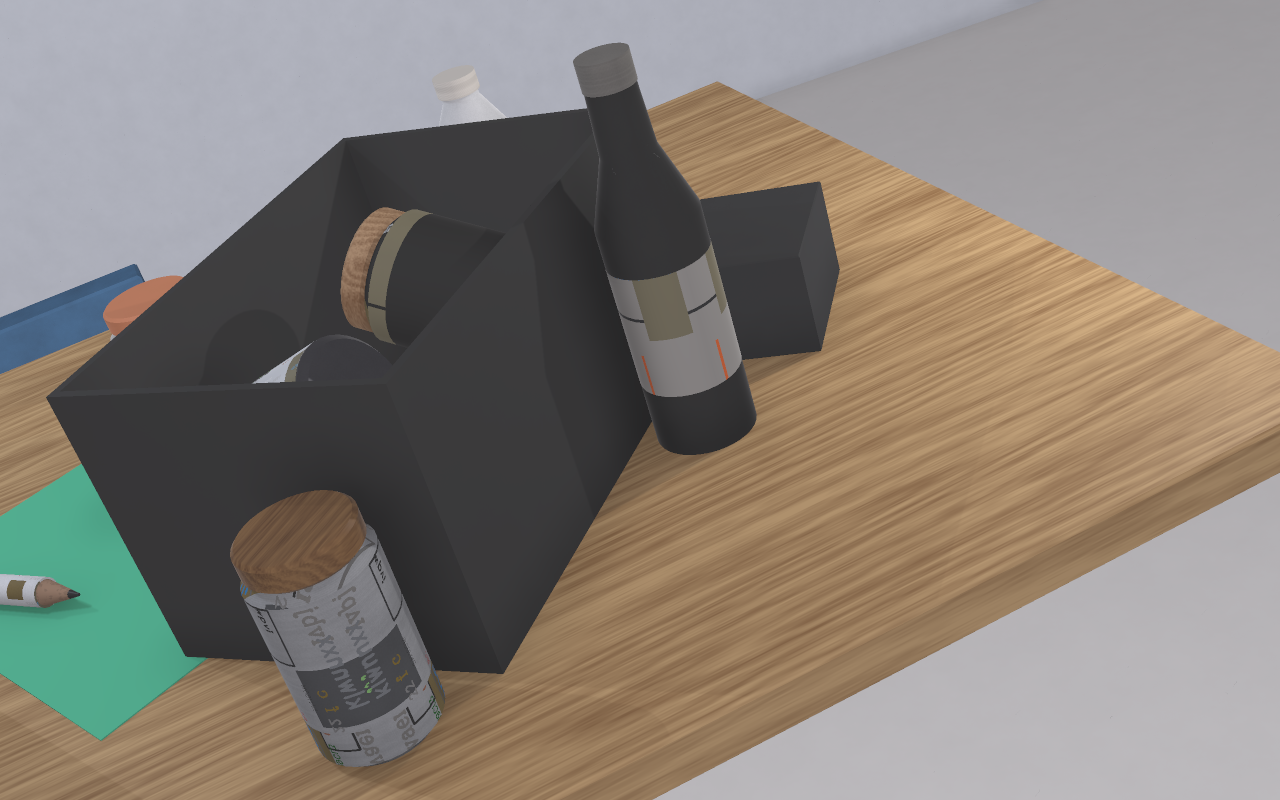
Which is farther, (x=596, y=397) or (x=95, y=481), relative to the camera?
(x=596, y=397)

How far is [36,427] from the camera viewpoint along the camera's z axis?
44.95 inches

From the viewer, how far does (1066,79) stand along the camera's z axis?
3320mm

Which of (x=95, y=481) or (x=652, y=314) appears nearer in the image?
(x=95, y=481)

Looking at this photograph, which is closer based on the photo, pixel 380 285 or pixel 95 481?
pixel 95 481

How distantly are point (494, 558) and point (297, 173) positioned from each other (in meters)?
2.944

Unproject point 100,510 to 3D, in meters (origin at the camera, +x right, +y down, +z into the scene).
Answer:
(-0.354, 0.073, 1.001)

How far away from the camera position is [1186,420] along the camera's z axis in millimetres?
778

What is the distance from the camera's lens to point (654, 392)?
859 mm

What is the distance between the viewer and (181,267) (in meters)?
3.566

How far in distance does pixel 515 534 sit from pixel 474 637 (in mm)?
56

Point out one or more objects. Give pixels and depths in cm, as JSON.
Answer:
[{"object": "box", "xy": [775, 267], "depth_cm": 90.8}, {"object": "jar", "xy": [338, 628], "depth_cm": 67.0}]

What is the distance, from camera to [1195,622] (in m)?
1.828

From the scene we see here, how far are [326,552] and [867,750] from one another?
125.1 cm

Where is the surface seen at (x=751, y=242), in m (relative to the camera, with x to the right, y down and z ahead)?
(0.068, -0.096, 0.933)

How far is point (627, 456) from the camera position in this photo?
0.882 metres

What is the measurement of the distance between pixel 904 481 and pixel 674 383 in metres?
0.139

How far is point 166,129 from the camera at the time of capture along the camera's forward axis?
11.214 feet
